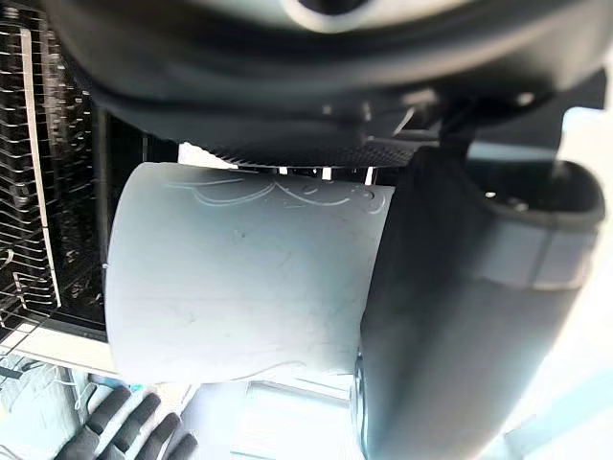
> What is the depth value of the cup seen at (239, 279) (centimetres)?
Approximately 7.3 cm.
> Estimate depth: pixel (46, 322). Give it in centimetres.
Approximately 53.3 cm.
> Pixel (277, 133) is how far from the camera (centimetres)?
Approximately 5.5 cm.
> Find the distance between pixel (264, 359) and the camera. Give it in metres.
Approximately 0.078 m.
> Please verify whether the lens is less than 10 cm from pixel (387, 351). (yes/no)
Yes.
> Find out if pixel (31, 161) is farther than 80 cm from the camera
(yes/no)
No.
